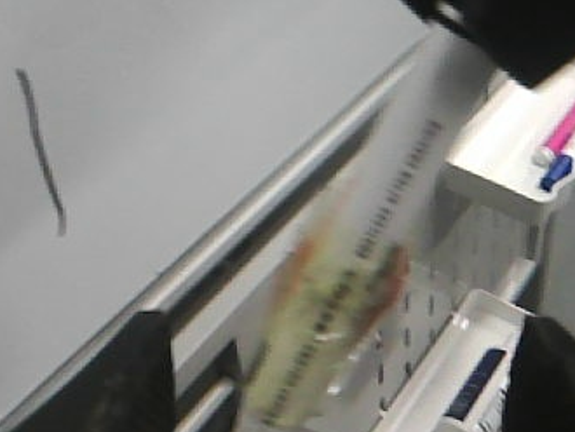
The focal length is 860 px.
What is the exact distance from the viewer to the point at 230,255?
1.334ft

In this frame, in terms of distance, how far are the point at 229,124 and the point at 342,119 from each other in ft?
0.31

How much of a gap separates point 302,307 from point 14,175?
160mm

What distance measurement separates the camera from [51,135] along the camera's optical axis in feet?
0.95

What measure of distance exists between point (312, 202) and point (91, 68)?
0.667 feet

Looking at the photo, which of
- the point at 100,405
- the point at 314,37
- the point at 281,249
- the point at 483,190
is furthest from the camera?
the point at 483,190

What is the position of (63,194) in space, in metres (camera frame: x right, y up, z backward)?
(-0.077, 0.008, -0.305)

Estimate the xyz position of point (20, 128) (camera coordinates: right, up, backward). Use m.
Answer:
(-0.085, 0.028, -0.279)

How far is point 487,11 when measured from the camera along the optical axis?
0.417ft

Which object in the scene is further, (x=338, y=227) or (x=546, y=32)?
(x=338, y=227)

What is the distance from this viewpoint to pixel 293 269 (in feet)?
0.52

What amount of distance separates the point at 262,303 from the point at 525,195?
221 millimetres

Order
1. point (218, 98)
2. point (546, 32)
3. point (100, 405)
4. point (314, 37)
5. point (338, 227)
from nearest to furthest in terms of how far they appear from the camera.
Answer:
point (100, 405) → point (546, 32) → point (338, 227) → point (218, 98) → point (314, 37)

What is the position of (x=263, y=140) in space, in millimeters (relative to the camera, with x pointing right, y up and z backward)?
(-11, 35, -394)

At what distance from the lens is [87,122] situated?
0.988ft

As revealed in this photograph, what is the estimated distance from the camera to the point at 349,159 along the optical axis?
484 millimetres

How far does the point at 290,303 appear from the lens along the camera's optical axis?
0.517 ft

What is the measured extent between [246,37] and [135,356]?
269 millimetres

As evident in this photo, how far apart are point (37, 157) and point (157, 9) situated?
67 millimetres

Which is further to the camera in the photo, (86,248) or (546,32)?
(86,248)

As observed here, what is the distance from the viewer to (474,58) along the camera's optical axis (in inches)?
5.36

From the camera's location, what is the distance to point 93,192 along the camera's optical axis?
12.48 inches

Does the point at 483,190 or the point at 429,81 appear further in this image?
the point at 483,190
